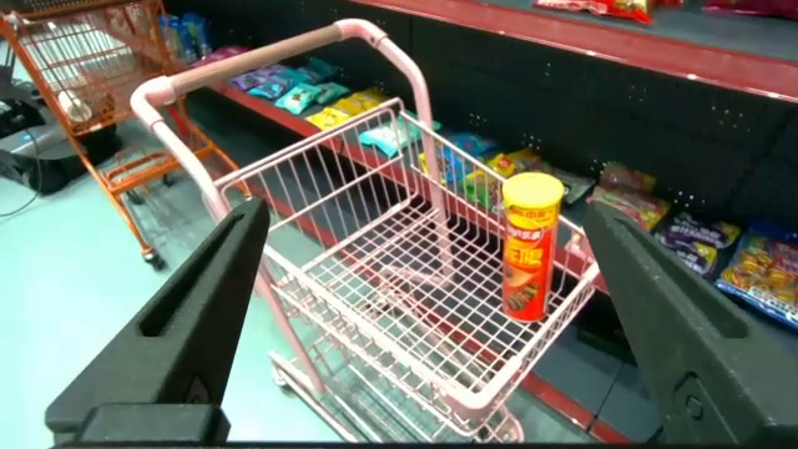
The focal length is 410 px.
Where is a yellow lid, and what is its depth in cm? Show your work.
Pixel: (534, 190)
Endpoints: (503, 190), (564, 190)
Size in pixels = 564 - 503 = 61 px
True size ≈ 6.8 cm
Distance = focal length × true size / size in pixels = 410 × 6.8 / 61 = 45.7 cm
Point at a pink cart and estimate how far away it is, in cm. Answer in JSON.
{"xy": [249, 60], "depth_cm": 60.4}
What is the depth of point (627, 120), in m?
0.871
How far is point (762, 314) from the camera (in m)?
0.661
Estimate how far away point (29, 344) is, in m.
1.317
